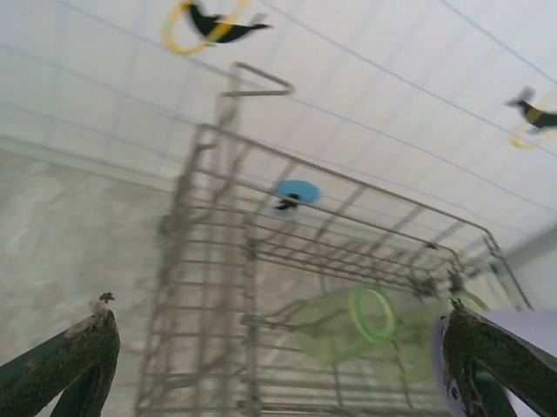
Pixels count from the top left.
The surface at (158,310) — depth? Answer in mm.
390 mm
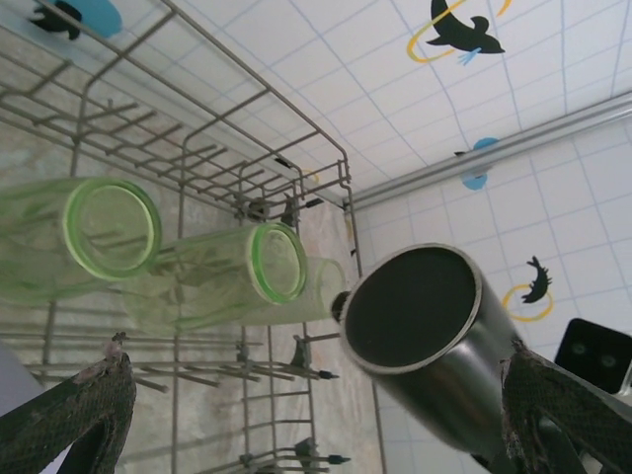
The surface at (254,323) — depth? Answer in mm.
407 mm
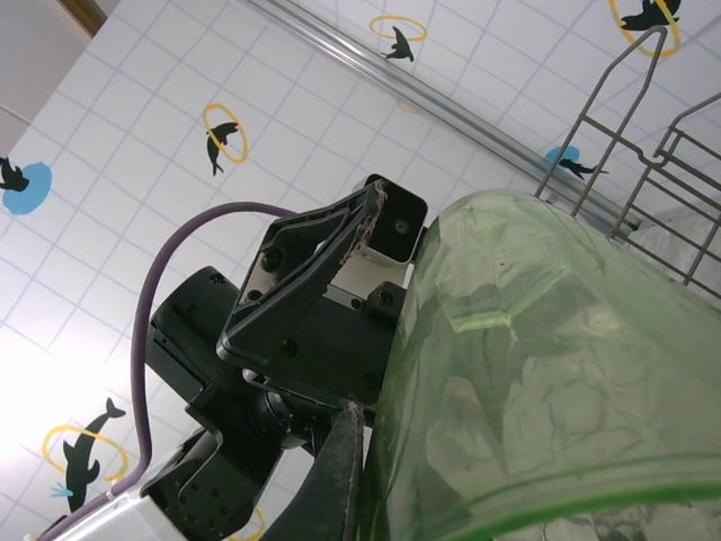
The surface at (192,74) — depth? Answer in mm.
749 mm
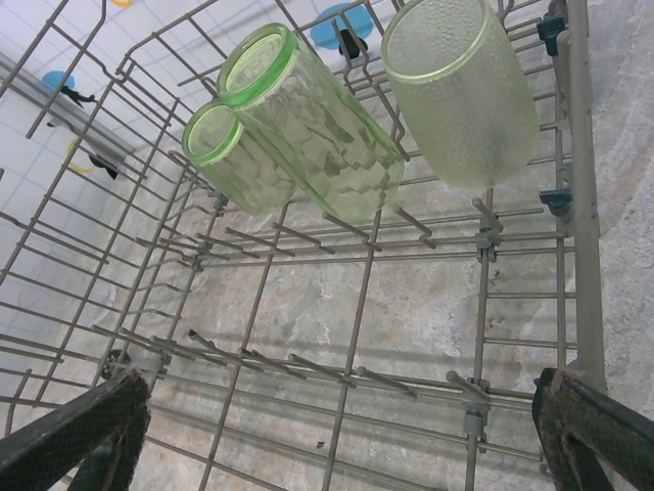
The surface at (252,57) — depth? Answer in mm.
252 mm
